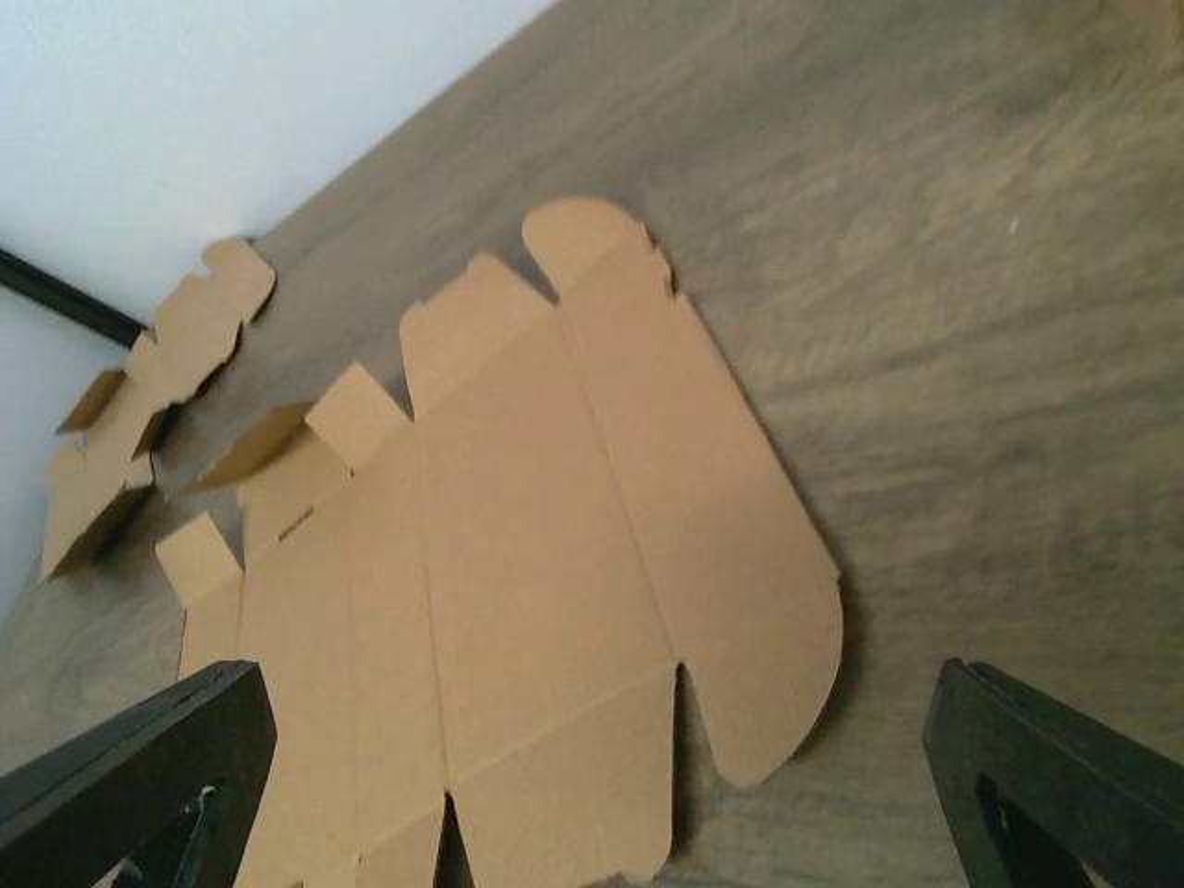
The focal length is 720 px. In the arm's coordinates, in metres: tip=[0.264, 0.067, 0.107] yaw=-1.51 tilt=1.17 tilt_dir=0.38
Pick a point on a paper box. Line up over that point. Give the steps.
Paper box: at (535, 592)
Going straight down, the gripper lands at: (867, 806)
Gap right in the picture ≈ -0.099 m
Gap up in the picture ≈ 0.077 m
Picture right, in the arm's axes = (cos(yaw), sin(yaw)) = (cos(-1.51), sin(-1.51)) = (0.061, -0.998)
Picture up, in the arm's axes = (-sin(yaw), cos(yaw)) = (0.998, 0.061)
Move = gap right × picture right + gap up × picture up = -0.099 × (0.061, -0.998) + 0.077 × (0.998, 0.061) = (0.071, 0.103) m
Target = tip + move = (0.264, 0.067) + (0.071, 0.103) = (0.335, 0.170) m
Length of the move = √(0.071² + 0.103²) = 0.125 m
Already lined up (within 0.02 m)? 0.125 ≥ 0.02, so no
